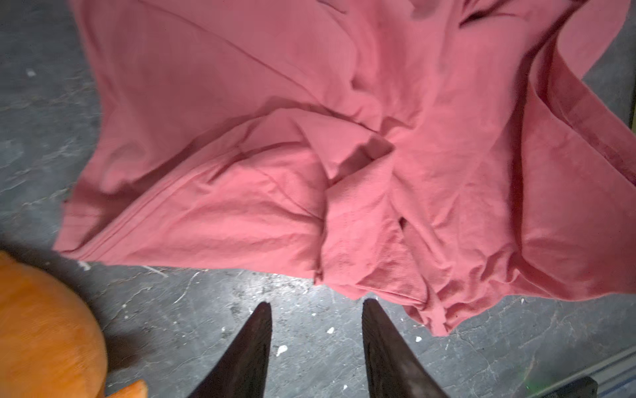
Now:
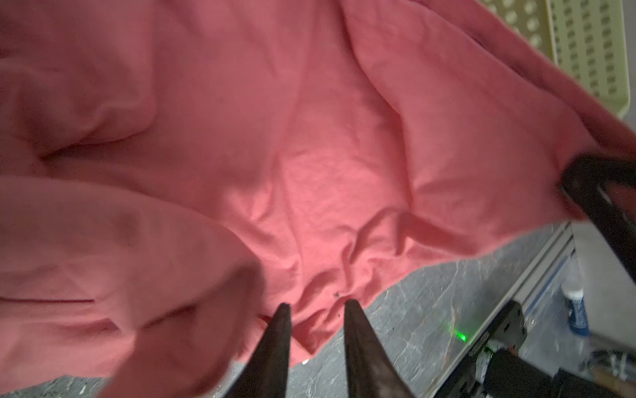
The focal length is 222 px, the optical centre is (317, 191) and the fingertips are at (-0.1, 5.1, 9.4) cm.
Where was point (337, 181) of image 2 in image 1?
[486, 214]
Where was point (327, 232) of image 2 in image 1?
[466, 251]
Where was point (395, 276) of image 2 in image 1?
[499, 295]
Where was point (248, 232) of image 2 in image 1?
[428, 232]
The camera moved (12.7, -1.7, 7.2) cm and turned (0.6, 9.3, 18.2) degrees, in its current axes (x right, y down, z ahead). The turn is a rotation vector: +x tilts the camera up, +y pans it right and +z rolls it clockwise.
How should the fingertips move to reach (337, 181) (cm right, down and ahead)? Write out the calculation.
In image 1: (486, 214)
Lens distortion: small
Corrected for the turn = (486, 214) rotated by (-0.6, -9.3, -18.2) degrees = (435, 171)
Shift in x = 435 - 337 = 98 px
Pixels from centre = 435 - 317 = 118 px
Depth = (focal length * move right - pixels from centre * move ahead) / shift = (222 * 12.7 - 118 * 7.2) / 98 = (2819.4 - 849.6) / 98 = 1969.8 / 98 = 20.1 cm
Right of the camera = (x - centre x) * depth / focal length = (337 - 317) * 20.1 / 222 = 1.8 cm
Down from the camera = (y - centre y) * depth / focal length = (181 - 191) * 20.1 / 222 = -0.9 cm
From the fingertips = (right, down, depth) - fingertips = (1.8, -0.9, 20.1) - (-0.1, 5.1, 9.4) = (1.9, -6.0, 10.7) cm
Between the fingers? no
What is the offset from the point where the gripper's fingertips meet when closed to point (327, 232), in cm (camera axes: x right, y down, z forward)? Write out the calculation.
In image 1: (466, 251)
Lens distortion: small
Corrected for the turn = (466, 251) rotated by (-0.6, -9.3, -18.2) degrees = (429, 208)
Shift in x = 429 - 327 = 102 px
Pixels from centre = 429 - 317 = 112 px
Depth = (focal length * move right - pixels from centre * move ahead) / shift = (222 * 12.7 - 112 * 7.2) / 102 = (2819.4 - 806.4) / 102 = 2013 / 102 = 19.7 cm
Right of the camera: about 0.8 cm
Down from the camera: about 3.5 cm
From the fingertips = (right, down, depth) - fingertips = (0.8, 3.5, 19.7) - (-0.1, 5.1, 9.4) = (0.9, -1.6, 10.3) cm
Between the fingers? no
